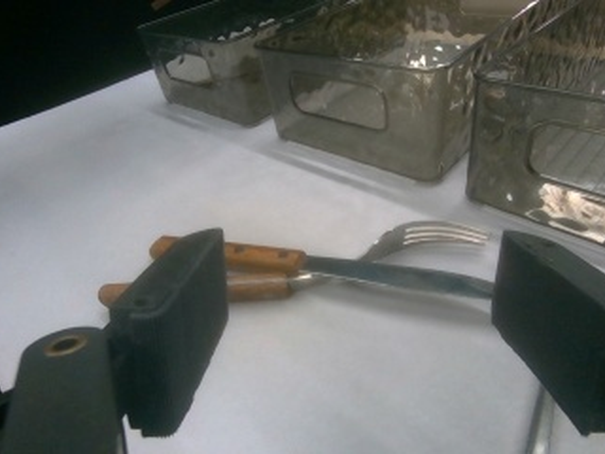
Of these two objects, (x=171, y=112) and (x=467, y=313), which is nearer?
(x=467, y=313)

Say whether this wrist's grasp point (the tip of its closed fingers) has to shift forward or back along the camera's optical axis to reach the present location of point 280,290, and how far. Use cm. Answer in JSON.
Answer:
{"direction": "forward", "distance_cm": 9.4}

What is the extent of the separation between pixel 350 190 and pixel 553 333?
0.21 metres

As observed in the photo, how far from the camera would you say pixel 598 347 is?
66mm

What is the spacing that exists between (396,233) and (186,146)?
0.747 ft

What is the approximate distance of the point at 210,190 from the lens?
307mm

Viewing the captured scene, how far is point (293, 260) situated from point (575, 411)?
5.86 inches

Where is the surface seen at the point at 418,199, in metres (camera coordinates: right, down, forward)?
(0.074, -0.018, 0.259)

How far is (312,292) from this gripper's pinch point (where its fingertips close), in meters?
0.11

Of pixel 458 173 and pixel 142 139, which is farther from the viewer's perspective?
pixel 142 139

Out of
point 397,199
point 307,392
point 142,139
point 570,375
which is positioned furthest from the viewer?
point 142,139

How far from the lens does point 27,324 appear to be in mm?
231

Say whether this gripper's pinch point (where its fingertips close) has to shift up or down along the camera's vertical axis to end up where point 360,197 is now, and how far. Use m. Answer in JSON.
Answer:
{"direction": "up", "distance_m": 0.026}

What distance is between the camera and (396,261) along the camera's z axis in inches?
8.62

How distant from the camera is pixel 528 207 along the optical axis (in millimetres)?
217

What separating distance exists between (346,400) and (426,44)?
42.8 centimetres

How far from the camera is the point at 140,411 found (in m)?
0.07

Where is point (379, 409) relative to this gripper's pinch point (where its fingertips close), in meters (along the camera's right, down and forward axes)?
(0.016, 0.066, 0.049)

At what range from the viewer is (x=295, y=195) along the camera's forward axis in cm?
28.3

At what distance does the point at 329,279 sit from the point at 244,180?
125 millimetres

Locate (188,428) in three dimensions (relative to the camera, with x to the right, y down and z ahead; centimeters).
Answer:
(-4.6, 8.2, 16.9)

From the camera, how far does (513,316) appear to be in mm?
91

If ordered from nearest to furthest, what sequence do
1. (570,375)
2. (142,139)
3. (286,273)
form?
1. (570,375)
2. (286,273)
3. (142,139)

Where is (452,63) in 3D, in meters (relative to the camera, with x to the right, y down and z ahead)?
(0.083, -0.090, 0.221)

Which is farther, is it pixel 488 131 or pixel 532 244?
pixel 488 131

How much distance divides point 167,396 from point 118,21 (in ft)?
2.21

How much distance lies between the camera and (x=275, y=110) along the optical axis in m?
0.33
